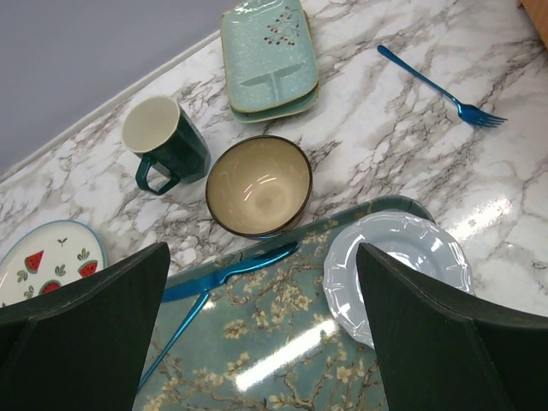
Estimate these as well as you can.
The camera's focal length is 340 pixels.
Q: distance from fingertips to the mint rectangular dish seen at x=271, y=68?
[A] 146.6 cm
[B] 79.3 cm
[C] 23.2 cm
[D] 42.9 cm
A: D
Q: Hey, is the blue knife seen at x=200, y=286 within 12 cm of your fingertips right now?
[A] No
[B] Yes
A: A
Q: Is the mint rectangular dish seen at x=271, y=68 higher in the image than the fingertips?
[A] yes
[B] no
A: A
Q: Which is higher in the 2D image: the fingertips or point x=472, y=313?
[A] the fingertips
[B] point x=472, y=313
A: A
